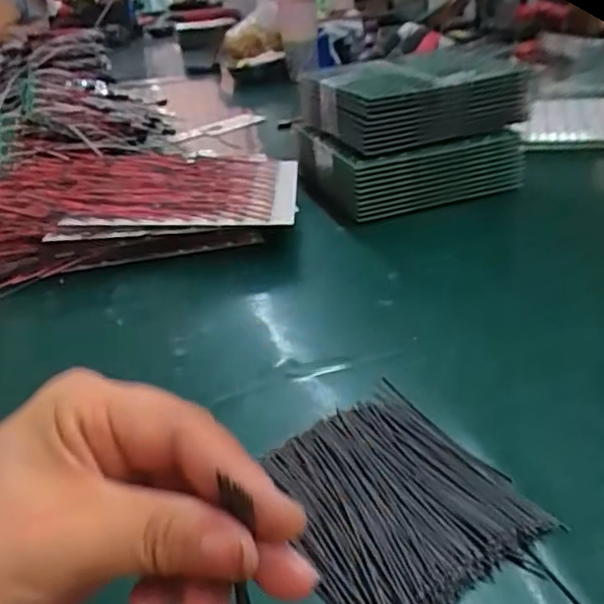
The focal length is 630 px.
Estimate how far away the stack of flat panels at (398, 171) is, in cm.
71.2
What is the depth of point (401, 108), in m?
0.66
